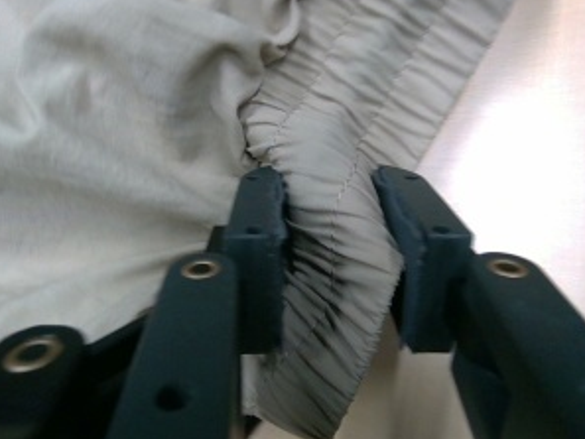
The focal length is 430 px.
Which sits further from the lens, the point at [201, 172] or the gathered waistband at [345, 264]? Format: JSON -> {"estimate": "point at [201, 172]"}
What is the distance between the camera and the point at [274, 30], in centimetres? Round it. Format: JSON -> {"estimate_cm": 13}
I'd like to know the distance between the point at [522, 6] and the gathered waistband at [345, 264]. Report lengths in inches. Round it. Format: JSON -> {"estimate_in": 4}
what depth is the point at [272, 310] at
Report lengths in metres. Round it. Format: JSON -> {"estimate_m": 0.08}
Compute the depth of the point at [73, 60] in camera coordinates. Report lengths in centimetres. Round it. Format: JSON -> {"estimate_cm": 13}
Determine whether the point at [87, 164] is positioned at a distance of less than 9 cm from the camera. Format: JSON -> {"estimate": false}
